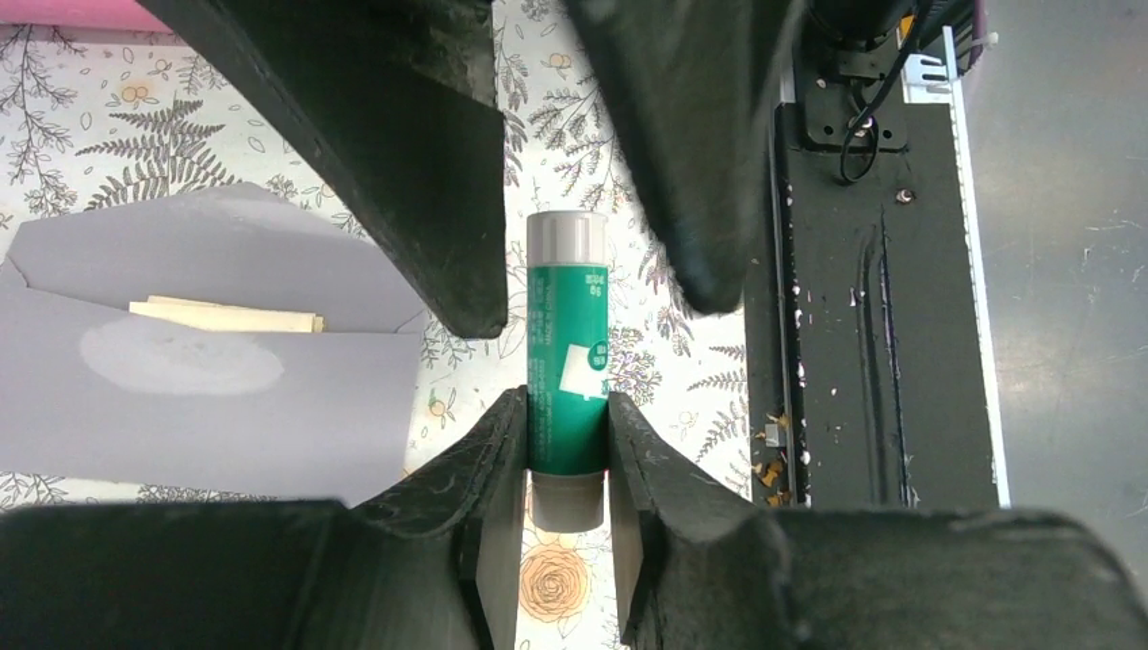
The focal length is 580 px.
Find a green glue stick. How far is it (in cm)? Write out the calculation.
Pixel: (567, 280)
Endpoints: (567, 211), (567, 531)
Size in pixels = 531 - 211 = 320 px
True size: about 7.3 cm
Depth = focal length * true size / size in pixels = 580 * 7.3 / 320 = 13.2 cm
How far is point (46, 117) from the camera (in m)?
0.322
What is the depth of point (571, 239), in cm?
13.0
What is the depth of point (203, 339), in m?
0.311
